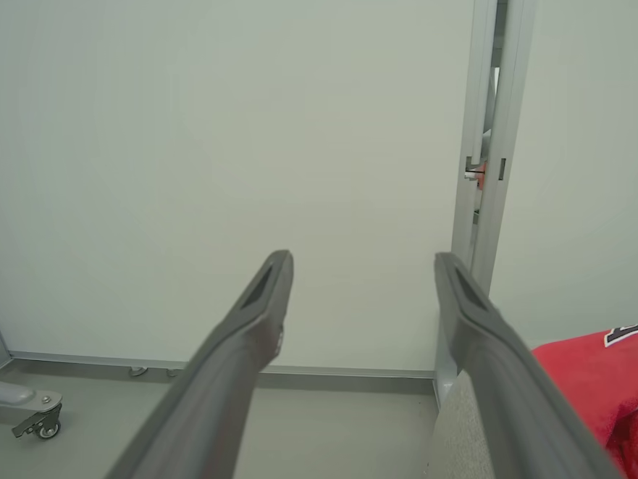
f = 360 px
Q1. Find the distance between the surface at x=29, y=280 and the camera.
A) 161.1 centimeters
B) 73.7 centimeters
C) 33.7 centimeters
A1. B)

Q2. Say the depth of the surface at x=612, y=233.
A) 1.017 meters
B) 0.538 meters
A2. B)

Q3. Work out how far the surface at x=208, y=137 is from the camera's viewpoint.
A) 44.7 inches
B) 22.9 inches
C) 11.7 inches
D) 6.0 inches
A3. B)

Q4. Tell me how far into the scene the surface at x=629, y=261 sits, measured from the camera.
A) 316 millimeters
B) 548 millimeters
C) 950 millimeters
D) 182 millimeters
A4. B)

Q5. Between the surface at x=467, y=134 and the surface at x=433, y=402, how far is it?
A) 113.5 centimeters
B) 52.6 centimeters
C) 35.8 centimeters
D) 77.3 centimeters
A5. B)

